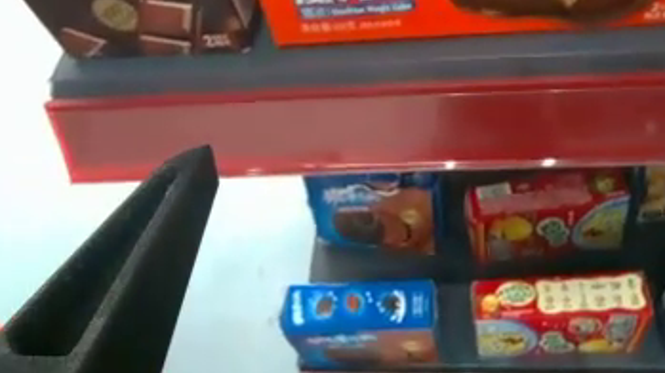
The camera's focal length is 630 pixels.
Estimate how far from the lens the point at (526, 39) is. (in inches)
It's 10.1 inches away.

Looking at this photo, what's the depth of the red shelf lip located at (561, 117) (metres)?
The camera is 0.253 metres from the red shelf lip located at (561, 117).

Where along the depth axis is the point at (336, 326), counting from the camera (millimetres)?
The point at (336, 326) sits about 548 millimetres away.

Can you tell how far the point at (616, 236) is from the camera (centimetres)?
Close to 58.5 centimetres.

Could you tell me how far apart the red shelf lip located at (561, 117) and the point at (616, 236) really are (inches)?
I'd say 15.2 inches.

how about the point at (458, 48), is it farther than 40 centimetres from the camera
no

